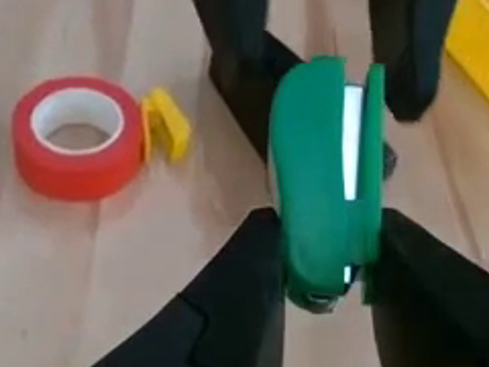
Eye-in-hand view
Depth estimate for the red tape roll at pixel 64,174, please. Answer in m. 0.302 meters
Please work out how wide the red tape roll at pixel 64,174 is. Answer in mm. 58 millimeters
